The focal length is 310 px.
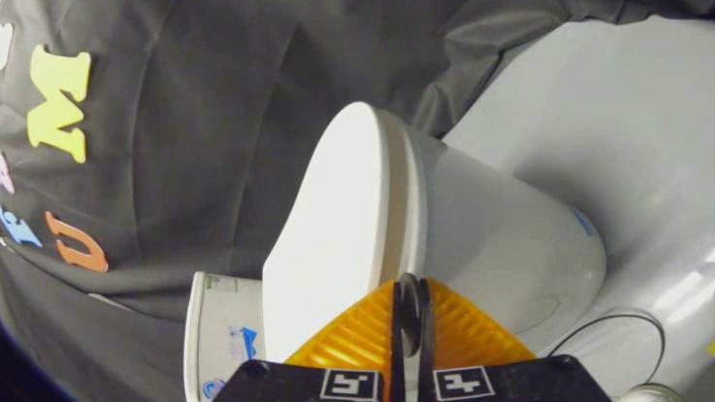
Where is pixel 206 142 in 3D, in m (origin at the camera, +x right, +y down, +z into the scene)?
(-0.482, -0.187, 0.886)

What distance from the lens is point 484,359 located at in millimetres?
86

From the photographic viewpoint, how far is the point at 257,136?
0.931 metres

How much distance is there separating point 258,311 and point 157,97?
722 mm

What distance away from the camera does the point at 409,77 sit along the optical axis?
0.902m

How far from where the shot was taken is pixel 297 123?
942 millimetres

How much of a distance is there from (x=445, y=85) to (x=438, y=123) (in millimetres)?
153

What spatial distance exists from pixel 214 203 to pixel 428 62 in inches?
35.27

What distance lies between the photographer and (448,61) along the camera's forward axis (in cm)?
86.7

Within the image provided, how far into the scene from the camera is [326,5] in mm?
702

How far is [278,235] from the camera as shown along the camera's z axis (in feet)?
3.920

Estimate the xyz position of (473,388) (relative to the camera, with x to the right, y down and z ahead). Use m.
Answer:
(0.028, 0.061, 0.067)

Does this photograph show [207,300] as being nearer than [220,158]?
Yes

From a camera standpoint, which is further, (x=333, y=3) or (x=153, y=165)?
(x=153, y=165)

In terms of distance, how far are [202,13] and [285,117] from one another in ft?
1.514

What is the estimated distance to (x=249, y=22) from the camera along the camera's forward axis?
703mm

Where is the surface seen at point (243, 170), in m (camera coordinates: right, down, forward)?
(-0.381, -0.102, 0.986)

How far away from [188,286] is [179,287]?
0.153ft

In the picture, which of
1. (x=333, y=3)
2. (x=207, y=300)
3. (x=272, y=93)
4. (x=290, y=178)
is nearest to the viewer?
(x=207, y=300)

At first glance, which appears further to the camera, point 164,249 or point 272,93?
point 164,249

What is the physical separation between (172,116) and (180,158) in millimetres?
158

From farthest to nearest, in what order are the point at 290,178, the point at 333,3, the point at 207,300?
the point at 290,178 > the point at 333,3 > the point at 207,300

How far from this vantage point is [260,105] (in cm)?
87.3
